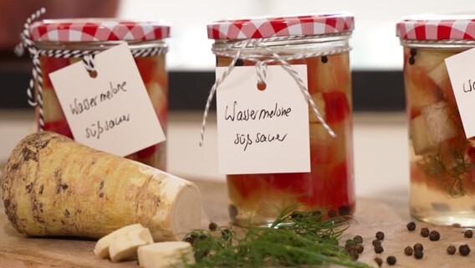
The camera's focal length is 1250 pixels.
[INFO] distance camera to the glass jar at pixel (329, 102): 73 cm
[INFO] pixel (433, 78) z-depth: 71 cm
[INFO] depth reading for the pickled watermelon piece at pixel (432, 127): 71 cm
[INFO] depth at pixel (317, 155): 73 cm
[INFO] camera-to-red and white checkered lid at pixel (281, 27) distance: 71 cm
